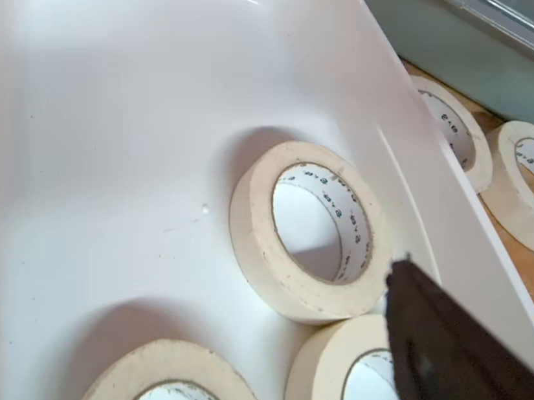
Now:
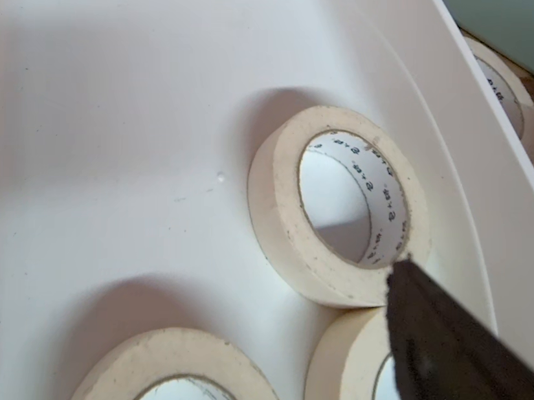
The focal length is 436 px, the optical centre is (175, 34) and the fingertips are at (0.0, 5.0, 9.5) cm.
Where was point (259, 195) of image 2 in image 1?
[239, 223]
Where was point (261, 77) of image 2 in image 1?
[241, 118]
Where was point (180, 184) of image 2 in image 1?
[169, 213]
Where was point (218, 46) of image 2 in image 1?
[201, 91]
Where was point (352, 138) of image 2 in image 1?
[320, 169]
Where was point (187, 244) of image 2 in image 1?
[176, 270]
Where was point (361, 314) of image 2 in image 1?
[331, 327]
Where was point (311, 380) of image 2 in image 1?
[288, 388]
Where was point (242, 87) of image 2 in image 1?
[224, 127]
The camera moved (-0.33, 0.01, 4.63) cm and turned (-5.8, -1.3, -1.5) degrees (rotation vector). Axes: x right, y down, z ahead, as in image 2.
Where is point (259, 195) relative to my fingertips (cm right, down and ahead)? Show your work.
In image 1: (239, 223)
Lens distortion: small, but non-square pixels can throw off triangulation
Depth by eye ≈ 27.8 cm
Right of the camera ≈ 5.3 cm
Down from the camera ≈ 9.6 cm
From the fingertips = (right, down, depth) - fingertips = (5.3, 9.6, 27.8) - (0.0, 5.0, 9.5) = (5.3, 4.6, 18.3) cm
Is that point where the fingertips would close? no
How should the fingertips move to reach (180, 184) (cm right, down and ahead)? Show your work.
In image 1: (169, 213)
Lens distortion: small, but non-square pixels can throw off triangulation
Depth by eye ≈ 28.5 cm
Right of the camera ≈ 0.3 cm
Down from the camera ≈ 9.2 cm
From the fingertips = (right, down, depth) - fingertips = (0.3, 9.2, 28.5) - (0.0, 5.0, 9.5) = (0.3, 4.2, 19.0) cm
Is that point where the fingertips would close? no
